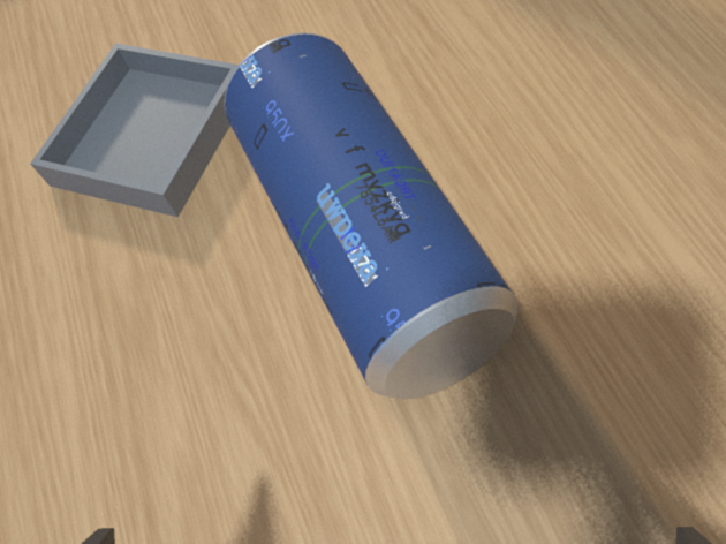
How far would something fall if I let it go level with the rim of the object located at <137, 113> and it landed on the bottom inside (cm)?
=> 1.3 cm.
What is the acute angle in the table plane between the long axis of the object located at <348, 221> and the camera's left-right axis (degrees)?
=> 64°.
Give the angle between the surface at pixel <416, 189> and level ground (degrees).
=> 34°.
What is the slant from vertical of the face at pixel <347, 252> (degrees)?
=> 58°.
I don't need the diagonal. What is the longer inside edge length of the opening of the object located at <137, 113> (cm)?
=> 6.5 cm.
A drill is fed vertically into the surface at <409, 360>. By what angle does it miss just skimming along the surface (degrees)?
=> 0°.
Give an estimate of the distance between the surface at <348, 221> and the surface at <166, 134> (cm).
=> 13.4 cm.
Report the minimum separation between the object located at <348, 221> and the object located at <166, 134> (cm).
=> 1.8 cm.
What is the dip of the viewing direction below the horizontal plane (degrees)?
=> 58°.
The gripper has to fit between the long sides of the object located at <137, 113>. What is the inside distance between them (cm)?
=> 5.8 cm.
